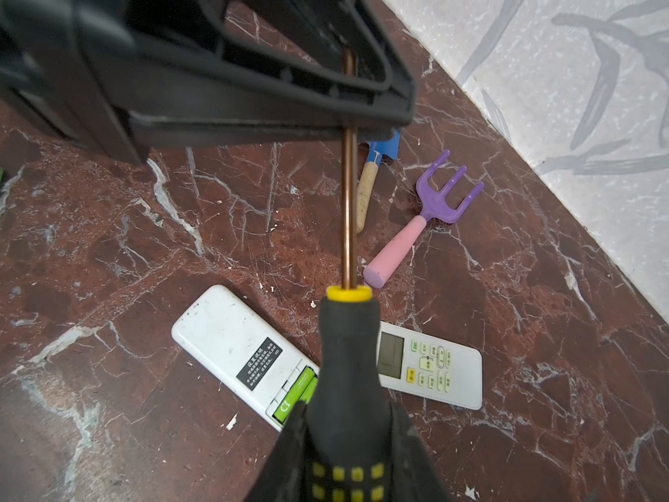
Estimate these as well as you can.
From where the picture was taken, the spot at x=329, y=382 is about 3.1 in away.
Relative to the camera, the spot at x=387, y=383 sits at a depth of 10.0 in.
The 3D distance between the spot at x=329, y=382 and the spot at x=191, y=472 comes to 8.3 in.
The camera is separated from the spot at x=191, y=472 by 8.5 in.
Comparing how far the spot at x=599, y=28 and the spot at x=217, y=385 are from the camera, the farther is the spot at x=599, y=28.
